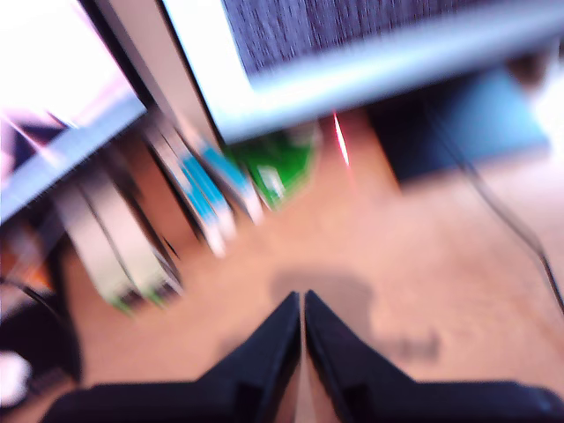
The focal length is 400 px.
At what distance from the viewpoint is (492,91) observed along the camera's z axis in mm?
508

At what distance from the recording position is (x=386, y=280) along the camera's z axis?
0.420 metres

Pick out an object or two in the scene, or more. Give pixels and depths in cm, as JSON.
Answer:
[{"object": "green packet", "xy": [278, 172], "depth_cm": 49.5}, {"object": "small boxes", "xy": [133, 256], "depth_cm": 42.2}]

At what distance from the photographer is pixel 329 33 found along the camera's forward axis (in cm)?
32.6

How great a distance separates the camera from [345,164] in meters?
0.500

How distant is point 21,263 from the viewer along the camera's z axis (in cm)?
44.8

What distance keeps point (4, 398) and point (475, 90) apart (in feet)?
2.070

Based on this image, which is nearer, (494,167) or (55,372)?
(55,372)

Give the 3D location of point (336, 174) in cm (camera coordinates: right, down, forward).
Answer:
(5.5, -5.6, 49.5)

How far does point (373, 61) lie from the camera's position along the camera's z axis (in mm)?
356

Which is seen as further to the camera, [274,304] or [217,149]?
[217,149]

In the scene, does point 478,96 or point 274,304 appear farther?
point 478,96

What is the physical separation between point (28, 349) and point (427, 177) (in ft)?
1.564

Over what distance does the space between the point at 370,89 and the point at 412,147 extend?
0.133m

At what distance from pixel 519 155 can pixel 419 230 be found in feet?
0.495

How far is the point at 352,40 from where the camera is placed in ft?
1.102

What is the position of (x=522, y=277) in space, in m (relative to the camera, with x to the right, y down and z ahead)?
(0.229, 0.058, 0.400)

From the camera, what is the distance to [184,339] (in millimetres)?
422
